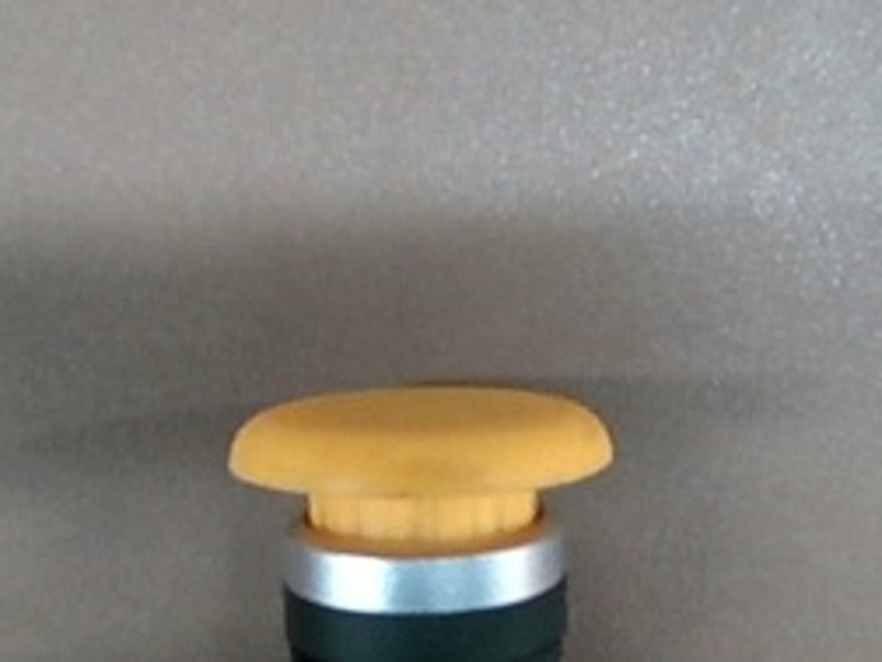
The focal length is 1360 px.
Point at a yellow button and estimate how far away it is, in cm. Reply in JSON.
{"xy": [439, 471], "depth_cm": 13.7}
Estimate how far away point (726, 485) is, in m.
0.165
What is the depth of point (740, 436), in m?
0.165
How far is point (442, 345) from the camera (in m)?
0.163
